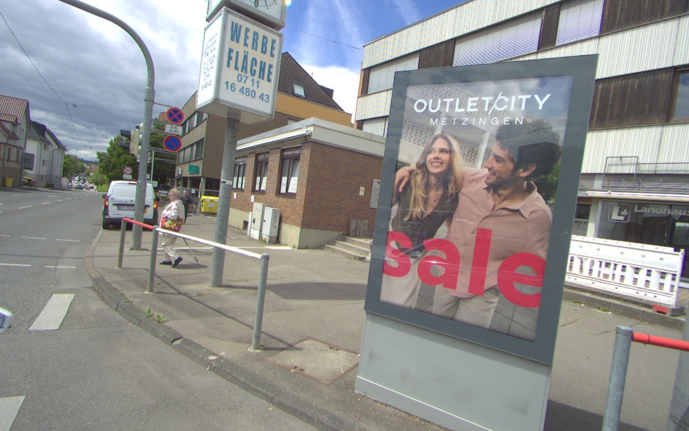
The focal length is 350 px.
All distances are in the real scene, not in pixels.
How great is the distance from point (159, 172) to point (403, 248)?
48.6 m

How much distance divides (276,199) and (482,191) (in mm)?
12144

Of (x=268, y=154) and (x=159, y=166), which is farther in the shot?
(x=159, y=166)

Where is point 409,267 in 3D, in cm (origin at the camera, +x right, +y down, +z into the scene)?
(51, 32, 280)

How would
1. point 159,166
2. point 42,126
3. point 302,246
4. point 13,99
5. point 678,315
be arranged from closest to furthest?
point 678,315 < point 302,246 < point 159,166 < point 13,99 < point 42,126

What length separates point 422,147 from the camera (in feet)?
9.16

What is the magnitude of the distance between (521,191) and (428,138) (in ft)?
2.58

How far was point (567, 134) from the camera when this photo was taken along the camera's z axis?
231 centimetres

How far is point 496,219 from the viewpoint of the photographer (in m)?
2.53

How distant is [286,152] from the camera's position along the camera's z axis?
13.9m

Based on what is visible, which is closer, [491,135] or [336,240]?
[491,135]

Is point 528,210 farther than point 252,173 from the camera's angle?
No

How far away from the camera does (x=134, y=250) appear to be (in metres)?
8.83

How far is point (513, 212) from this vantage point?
2.46 metres

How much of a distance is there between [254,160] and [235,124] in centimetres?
1144

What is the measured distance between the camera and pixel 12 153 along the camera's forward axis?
150ft

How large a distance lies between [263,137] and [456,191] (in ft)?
47.7

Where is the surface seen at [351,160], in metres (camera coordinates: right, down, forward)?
(0.18, -2.23, 12.64)

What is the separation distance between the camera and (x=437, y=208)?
2.71 metres

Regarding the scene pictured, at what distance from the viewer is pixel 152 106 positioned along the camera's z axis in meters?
8.79

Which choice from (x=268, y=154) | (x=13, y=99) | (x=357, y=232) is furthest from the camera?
(x=13, y=99)

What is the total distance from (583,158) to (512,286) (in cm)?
91

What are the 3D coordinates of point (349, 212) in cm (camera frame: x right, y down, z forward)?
(12, -45, 1283)
